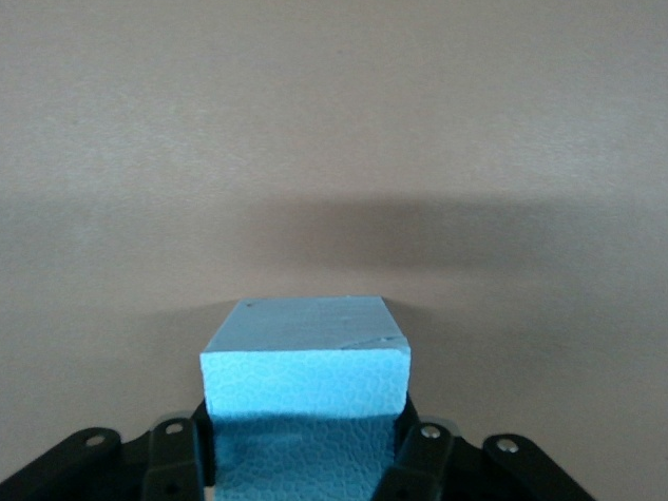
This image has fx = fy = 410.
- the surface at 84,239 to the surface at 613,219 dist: 22.4 centimeters.
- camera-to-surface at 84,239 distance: 16.7 centimeters.
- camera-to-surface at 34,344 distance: 17.1 centimeters.
